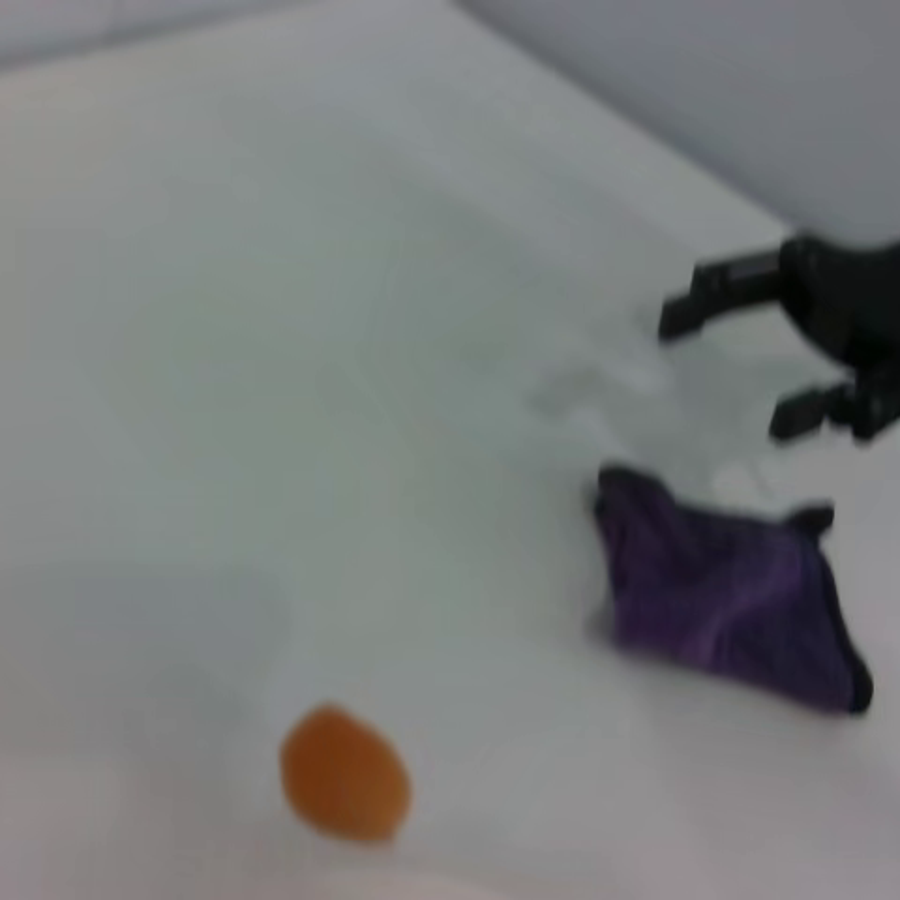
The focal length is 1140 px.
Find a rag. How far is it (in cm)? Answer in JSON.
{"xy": [728, 602], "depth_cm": 43.4}
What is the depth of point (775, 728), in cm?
42.6
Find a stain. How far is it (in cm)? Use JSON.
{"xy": [344, 769], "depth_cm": 33.3}
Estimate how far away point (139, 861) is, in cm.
28.9
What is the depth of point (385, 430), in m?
0.453
